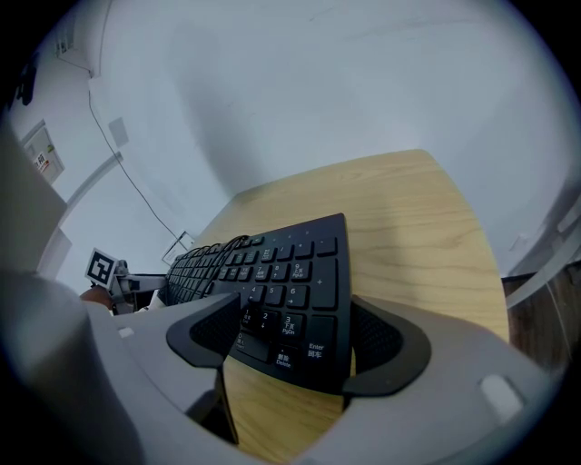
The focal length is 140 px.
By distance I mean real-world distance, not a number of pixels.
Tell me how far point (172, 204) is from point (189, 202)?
0.631 feet

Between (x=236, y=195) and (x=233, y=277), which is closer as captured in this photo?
(x=233, y=277)

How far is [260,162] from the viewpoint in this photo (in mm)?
320

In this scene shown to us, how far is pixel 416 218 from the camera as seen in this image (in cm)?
10.7

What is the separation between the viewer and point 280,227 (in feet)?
0.670

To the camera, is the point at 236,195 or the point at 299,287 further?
the point at 236,195

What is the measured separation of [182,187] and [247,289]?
2.135 ft

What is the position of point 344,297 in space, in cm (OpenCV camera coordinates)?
(3.7, 4.7, 8.6)

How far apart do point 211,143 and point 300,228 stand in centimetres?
38.3

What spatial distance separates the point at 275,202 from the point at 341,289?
212 millimetres

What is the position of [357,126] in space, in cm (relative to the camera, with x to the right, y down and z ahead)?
(11.6, -18.1, 19.3)

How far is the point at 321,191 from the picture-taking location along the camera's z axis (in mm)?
216

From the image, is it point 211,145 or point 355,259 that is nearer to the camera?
point 355,259

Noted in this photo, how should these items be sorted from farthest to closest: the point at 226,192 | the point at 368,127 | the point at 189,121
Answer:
the point at 226,192
the point at 189,121
the point at 368,127

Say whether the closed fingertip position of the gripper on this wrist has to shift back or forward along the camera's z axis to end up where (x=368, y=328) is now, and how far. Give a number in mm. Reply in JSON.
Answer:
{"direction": "back", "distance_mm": 39}

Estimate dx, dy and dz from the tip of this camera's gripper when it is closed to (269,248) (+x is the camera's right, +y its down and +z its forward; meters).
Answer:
(-0.014, -0.035, 0.023)

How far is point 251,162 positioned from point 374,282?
36.0 centimetres

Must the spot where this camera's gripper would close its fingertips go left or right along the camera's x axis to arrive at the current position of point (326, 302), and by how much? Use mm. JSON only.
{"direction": "right", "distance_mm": 32}

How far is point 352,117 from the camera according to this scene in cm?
18.5

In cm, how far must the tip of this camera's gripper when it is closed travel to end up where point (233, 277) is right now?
5.3

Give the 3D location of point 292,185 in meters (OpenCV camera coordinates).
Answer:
(0.003, -0.093, 0.281)

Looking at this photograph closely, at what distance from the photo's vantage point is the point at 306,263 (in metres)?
0.108

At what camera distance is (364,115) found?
175mm

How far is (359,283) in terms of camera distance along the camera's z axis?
98 millimetres

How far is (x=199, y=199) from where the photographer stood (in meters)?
0.543

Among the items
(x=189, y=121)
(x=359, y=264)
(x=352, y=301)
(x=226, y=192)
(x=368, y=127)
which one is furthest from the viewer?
(x=226, y=192)

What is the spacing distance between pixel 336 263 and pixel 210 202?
1.953ft
